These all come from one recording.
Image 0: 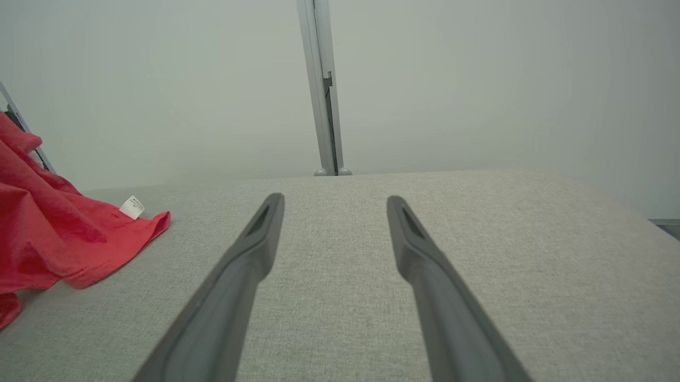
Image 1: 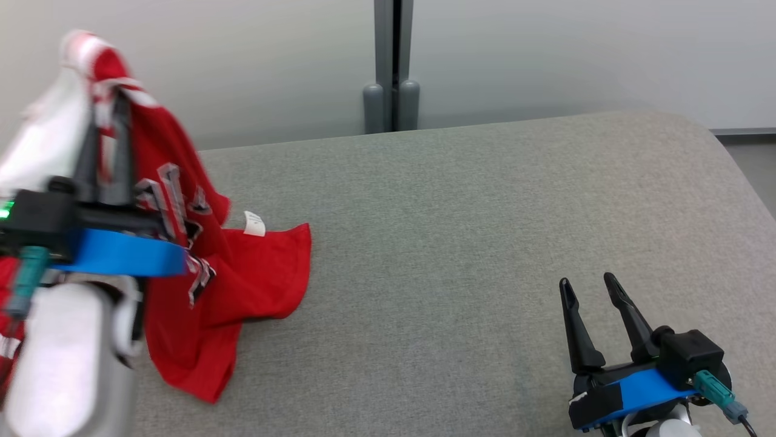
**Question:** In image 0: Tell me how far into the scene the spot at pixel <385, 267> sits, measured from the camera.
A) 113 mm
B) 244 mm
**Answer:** B

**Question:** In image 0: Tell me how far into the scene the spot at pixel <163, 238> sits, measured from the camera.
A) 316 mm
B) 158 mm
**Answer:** A

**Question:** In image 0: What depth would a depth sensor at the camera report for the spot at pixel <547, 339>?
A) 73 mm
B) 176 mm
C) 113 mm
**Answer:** B

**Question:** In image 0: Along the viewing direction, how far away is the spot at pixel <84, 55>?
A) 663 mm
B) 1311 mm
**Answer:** A

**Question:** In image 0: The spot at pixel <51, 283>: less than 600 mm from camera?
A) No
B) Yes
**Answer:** B

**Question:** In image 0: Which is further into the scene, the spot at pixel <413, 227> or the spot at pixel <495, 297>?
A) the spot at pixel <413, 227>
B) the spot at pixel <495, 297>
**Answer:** B

